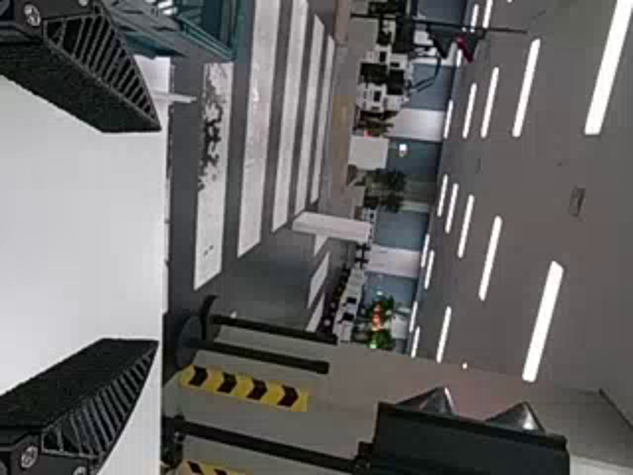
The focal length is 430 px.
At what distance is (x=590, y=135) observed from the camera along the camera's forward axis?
370.8cm

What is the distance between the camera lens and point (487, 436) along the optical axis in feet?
5.39

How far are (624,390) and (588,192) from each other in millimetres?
1631

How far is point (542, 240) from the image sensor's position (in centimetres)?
441.8

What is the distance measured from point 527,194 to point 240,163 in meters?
3.73

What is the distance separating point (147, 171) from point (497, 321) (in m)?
5.68

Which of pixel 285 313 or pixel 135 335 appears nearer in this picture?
pixel 135 335

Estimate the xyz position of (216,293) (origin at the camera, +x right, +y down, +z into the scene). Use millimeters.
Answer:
(-702, 396, 3000)

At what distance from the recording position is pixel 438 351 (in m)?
9.16

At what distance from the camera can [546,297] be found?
13.294ft

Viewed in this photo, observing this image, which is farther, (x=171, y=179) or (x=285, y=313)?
(x=285, y=313)

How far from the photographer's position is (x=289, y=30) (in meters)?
3.74

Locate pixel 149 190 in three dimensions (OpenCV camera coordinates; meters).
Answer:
(-0.242, -0.067, 0.615)

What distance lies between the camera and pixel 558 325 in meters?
3.73

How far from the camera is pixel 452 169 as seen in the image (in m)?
11.45

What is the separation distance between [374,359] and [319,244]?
4.55 metres

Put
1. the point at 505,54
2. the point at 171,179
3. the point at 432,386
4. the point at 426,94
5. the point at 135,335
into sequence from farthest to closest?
the point at 426,94 → the point at 505,54 → the point at 432,386 → the point at 171,179 → the point at 135,335

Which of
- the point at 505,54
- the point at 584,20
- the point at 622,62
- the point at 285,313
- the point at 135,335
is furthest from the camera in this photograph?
the point at 505,54

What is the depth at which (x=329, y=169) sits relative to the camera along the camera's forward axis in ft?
22.64

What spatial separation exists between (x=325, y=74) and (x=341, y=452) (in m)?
4.67

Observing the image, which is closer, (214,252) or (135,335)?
(135,335)

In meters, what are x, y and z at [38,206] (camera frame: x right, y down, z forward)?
(-0.281, -0.031, 0.425)

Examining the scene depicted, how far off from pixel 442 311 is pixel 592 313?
6.37 meters
